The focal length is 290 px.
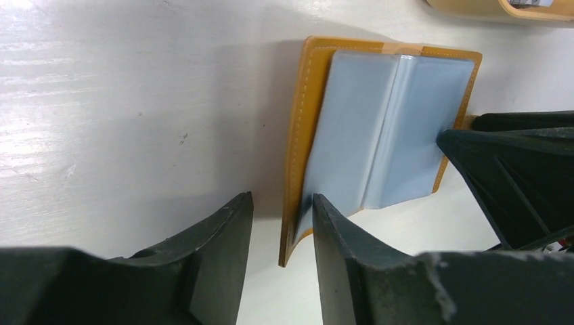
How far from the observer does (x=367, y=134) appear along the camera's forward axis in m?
0.161

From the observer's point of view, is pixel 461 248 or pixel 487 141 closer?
pixel 487 141

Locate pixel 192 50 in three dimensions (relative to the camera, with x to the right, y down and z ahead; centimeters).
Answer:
(-3.8, -4.4, 11.2)

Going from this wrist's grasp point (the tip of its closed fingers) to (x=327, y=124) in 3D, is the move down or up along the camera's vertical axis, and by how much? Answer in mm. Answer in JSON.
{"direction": "up", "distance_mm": 36}

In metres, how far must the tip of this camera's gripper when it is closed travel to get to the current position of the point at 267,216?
0.020

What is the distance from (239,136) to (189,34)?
47mm

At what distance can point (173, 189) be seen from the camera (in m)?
0.132

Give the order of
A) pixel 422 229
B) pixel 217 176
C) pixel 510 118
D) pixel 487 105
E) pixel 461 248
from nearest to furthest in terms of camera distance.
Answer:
pixel 217 176, pixel 510 118, pixel 487 105, pixel 422 229, pixel 461 248

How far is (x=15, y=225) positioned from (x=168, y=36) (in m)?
0.090

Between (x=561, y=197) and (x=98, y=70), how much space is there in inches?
8.21

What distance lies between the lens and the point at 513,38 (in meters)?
0.203

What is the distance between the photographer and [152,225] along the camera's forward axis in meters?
0.134

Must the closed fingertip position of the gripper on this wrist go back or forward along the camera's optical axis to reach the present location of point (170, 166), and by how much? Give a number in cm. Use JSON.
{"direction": "back", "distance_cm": 2.3}

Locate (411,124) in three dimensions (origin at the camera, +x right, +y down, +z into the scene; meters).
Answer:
(0.071, -0.025, 0.173)

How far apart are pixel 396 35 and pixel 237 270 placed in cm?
14.0

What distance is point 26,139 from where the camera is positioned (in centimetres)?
9.9

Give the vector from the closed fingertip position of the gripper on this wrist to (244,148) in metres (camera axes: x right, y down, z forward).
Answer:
(-0.018, -0.025, -0.009)

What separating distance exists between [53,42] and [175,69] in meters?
0.037

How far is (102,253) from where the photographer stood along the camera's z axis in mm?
128

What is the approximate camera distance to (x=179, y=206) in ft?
0.447

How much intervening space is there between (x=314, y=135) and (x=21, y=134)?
111 millimetres

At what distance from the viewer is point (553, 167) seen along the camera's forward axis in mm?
141

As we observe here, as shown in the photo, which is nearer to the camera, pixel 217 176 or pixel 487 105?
pixel 217 176

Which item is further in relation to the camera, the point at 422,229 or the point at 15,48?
the point at 422,229

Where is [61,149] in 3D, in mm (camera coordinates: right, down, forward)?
(-83, -6, 105)

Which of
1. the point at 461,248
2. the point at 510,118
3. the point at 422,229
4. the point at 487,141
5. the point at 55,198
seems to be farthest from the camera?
the point at 461,248

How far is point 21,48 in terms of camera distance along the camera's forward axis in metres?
0.090
